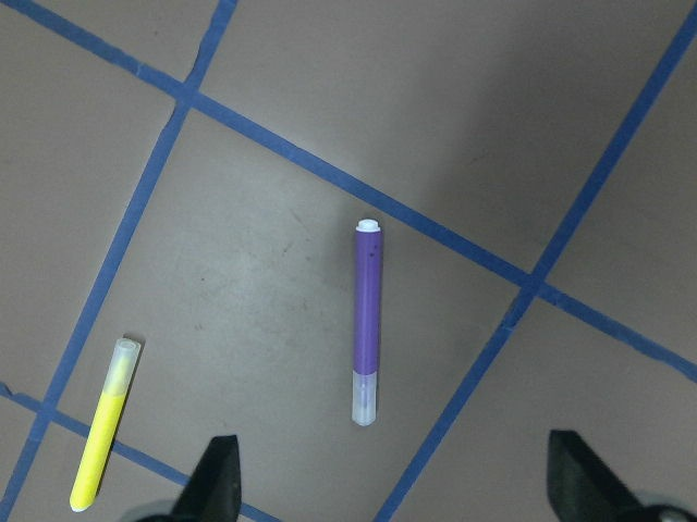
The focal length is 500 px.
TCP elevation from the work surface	7 inches
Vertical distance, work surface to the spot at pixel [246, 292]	0 inches
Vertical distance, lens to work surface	12 inches
